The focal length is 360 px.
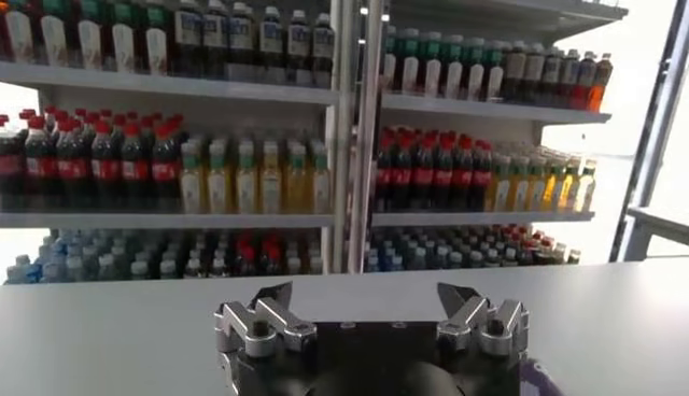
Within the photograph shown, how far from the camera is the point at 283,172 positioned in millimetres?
1041

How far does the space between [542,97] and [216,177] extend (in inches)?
42.22

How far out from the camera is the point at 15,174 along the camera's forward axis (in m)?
0.864

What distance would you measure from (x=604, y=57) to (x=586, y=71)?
84 mm

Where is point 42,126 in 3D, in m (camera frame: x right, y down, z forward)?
(-0.769, -0.196, 0.896)

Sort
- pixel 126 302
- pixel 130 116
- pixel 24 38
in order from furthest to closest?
1. pixel 130 116
2. pixel 24 38
3. pixel 126 302

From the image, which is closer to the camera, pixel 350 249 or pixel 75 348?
pixel 75 348

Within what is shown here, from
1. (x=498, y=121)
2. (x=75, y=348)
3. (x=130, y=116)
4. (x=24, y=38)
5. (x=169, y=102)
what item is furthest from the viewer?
(x=498, y=121)

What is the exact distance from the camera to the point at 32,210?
88.8cm

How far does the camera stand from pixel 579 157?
4.238 ft

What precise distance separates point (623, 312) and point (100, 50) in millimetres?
1181

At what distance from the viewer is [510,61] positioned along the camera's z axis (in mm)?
1118

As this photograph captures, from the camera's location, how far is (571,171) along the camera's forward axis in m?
1.238

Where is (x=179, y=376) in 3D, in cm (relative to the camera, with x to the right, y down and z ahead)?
(-15.2, 15.9, 32.4)

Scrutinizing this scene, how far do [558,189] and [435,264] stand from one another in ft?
1.670

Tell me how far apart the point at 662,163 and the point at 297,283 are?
8.283 ft

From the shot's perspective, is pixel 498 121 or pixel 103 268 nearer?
pixel 103 268

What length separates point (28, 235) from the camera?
1129 millimetres

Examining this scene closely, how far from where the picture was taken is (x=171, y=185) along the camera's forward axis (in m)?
0.953

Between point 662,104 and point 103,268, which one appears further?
point 662,104

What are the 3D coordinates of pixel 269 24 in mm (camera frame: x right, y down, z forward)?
(-197, -472, 930)

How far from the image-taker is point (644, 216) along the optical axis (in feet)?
3.580

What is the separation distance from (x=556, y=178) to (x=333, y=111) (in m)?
0.803
